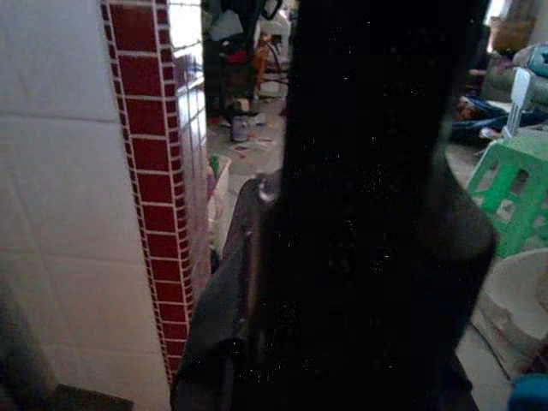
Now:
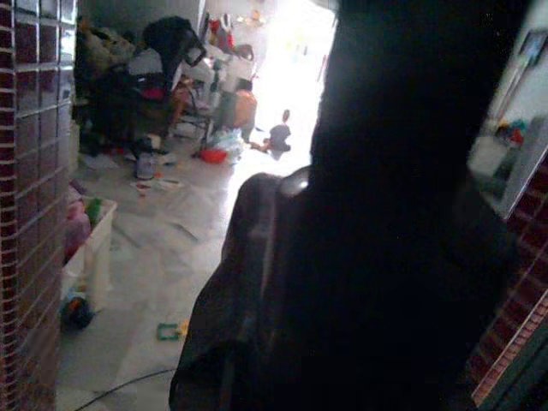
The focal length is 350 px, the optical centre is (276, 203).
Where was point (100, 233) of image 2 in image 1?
[222, 185]
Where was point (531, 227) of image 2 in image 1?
out of view
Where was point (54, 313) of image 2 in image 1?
[208, 250]
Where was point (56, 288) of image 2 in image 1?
[207, 227]
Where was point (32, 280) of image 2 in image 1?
[194, 214]
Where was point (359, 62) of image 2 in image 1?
moved
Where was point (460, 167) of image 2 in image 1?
on the gripper
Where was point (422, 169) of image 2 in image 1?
on the gripper
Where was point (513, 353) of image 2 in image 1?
out of view
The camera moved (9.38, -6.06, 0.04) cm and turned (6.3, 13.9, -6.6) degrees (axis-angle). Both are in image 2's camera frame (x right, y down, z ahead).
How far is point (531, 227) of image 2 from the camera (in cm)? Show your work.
In image 1: out of view, so can't triangulate
Depth by eye ≈ 71.5 cm
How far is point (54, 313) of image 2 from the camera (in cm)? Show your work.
In image 1: (208, 250)
Lens distortion: small
Corrected for the turn = (208, 250) rotated by (-6.3, -13.9, 6.6) degrees = (103, 281)
Disparity in x = 103 - 54 = 49 px
Pixels from centre = 103 - 276 = -173 px
Depth = (focal length × move right - pixels from centre × move ahead) / disparity = (350 × 9.38 - (-173) × 0.04) / 49 = (3283 - (-6.92)) / 49 = 3289.92 / 49 = 67.1 cm
